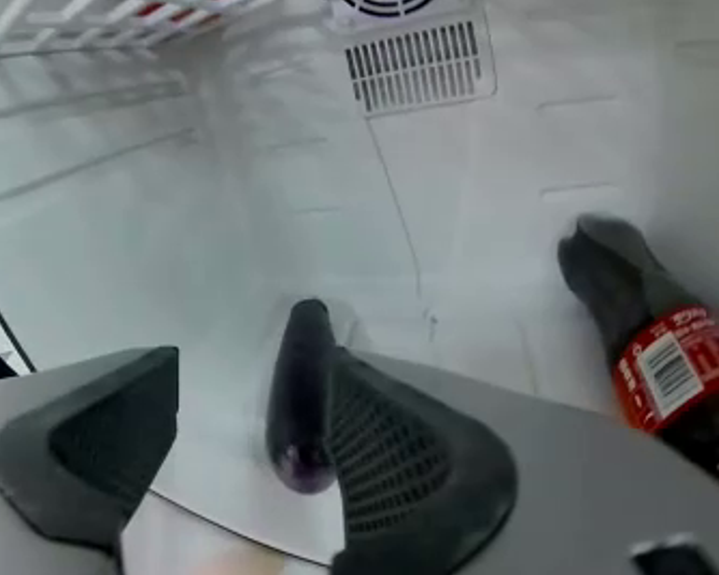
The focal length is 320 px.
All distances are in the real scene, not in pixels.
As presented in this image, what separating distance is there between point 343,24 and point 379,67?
38 millimetres

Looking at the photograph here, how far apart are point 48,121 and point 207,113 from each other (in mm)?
134

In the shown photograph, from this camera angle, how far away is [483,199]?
237 mm

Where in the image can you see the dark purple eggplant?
[304,390]

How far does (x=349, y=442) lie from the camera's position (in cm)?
10.8

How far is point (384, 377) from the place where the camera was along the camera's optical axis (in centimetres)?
9.9

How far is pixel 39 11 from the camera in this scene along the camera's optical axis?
0.236 feet

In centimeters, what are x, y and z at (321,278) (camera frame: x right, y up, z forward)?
(-3.3, 0.7, 29.6)

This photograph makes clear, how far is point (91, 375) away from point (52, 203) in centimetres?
11.4

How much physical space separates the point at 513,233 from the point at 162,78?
0.932 ft

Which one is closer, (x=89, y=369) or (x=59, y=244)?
(x=89, y=369)

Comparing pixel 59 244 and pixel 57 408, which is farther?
pixel 59 244

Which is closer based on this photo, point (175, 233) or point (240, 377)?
point (175, 233)

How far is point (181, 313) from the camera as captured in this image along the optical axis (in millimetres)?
217

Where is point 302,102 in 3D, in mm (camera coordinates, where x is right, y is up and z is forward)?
(-35, 132, 208)

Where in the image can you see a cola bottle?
[668, 367]

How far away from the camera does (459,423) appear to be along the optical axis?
0.078m

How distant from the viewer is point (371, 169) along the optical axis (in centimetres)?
23.4

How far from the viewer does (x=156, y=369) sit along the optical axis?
86 mm
